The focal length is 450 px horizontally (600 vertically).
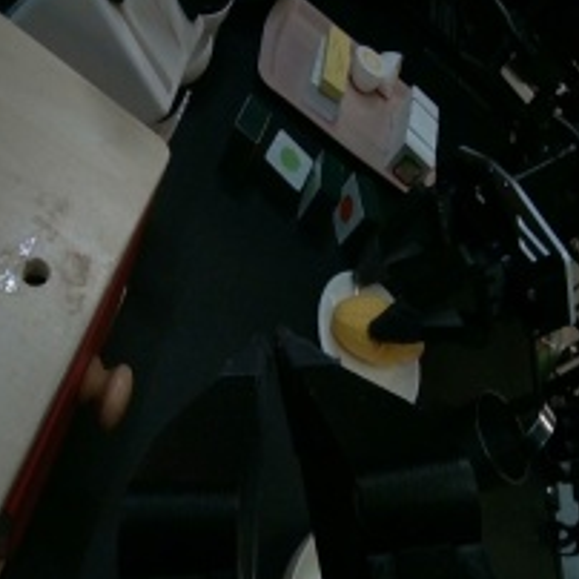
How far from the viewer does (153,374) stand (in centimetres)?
29.7

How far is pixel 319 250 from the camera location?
1.374 ft

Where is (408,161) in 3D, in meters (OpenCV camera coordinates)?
(0.138, -0.111, 0.528)

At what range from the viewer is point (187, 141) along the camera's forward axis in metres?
0.390

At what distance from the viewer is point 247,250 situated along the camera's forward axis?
0.377m

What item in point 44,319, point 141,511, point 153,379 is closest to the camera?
point 141,511

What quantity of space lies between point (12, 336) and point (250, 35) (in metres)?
0.418

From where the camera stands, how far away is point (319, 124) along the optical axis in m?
0.493

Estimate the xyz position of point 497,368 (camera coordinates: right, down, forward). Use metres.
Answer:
(0.221, 0.063, 0.490)

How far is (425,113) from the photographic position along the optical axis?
567 mm

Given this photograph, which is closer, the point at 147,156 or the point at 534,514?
the point at 147,156

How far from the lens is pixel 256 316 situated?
35.6 centimetres

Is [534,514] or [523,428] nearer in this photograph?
[523,428]

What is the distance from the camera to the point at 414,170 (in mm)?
532

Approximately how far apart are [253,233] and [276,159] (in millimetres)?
61

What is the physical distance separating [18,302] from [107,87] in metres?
0.111

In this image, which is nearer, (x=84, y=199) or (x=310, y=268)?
(x=84, y=199)

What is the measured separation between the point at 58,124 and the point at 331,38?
0.411 meters

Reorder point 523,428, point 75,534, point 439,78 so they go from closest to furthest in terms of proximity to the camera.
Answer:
point 75,534
point 523,428
point 439,78

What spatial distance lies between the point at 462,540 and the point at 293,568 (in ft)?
0.698

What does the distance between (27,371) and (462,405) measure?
39.4 centimetres

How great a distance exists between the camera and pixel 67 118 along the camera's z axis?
0.631ft

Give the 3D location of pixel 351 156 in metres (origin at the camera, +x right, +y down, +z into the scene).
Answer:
(0.069, -0.113, 0.511)
